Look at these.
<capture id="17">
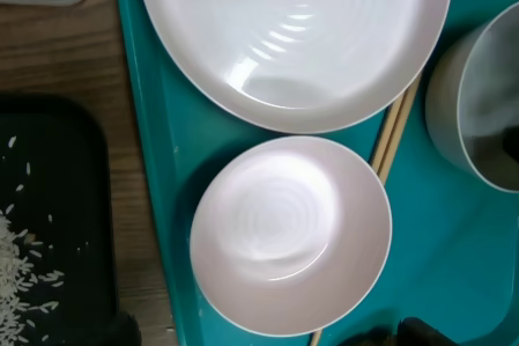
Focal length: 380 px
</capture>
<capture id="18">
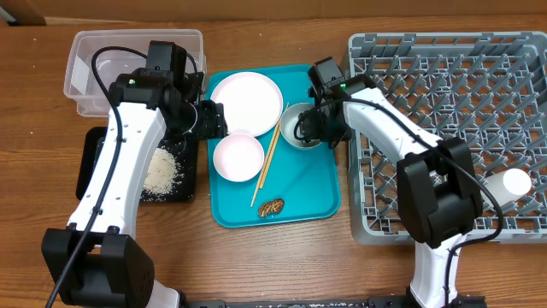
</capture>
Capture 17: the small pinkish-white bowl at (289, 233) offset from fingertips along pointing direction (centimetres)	14.7
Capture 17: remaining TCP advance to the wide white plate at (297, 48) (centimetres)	17.9
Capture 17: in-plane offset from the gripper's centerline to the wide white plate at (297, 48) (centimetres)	right by 1.8 and up by 5.4
